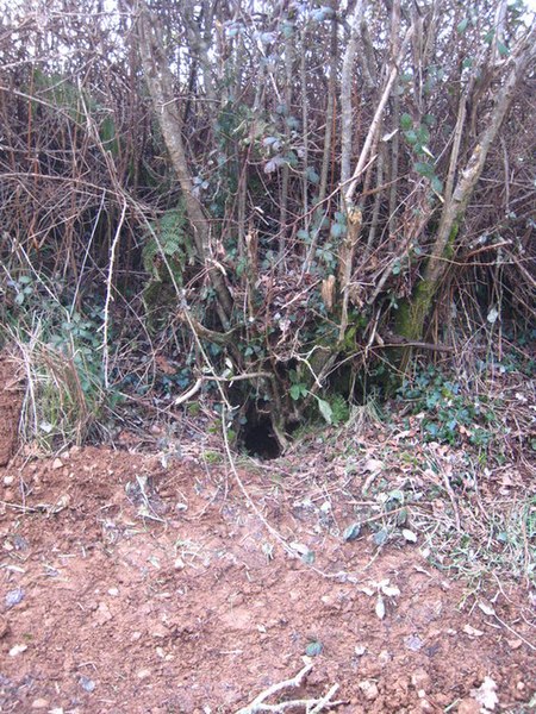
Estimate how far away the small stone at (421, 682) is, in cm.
265.4
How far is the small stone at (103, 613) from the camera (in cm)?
286.3
